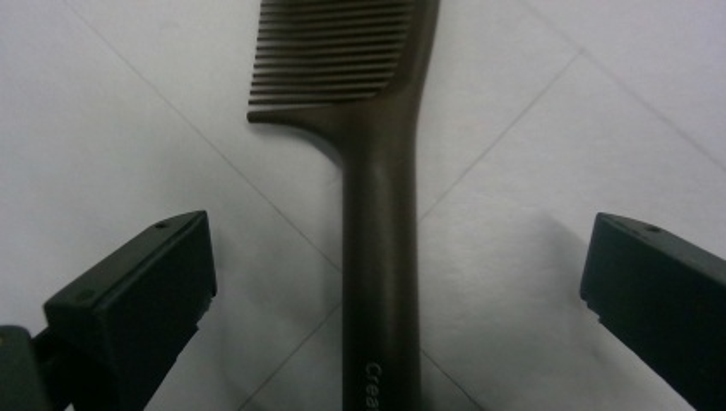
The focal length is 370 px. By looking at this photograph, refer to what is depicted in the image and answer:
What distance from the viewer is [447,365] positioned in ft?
0.337

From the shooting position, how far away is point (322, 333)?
0.343ft

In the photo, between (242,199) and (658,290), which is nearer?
(658,290)

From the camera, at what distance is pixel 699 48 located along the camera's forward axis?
10.5cm

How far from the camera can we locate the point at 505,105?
0.350 feet

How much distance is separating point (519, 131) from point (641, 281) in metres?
0.052

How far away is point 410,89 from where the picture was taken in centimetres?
9.9

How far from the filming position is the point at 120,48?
11.2 centimetres

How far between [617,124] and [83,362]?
133 millimetres

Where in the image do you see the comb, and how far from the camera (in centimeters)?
(382, 172), 9.4 centimeters

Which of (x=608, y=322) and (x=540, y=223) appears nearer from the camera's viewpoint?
(x=608, y=322)

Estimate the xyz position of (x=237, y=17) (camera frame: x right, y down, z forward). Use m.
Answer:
(-0.038, -0.056, 0.112)

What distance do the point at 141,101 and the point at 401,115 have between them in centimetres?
7.8

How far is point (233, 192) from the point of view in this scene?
0.108 metres

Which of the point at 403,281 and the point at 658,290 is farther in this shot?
the point at 403,281

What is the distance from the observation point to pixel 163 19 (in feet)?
0.369

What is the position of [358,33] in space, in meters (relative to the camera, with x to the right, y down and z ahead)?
(-0.001, -0.048, 0.103)

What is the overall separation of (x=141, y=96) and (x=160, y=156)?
0.064ft
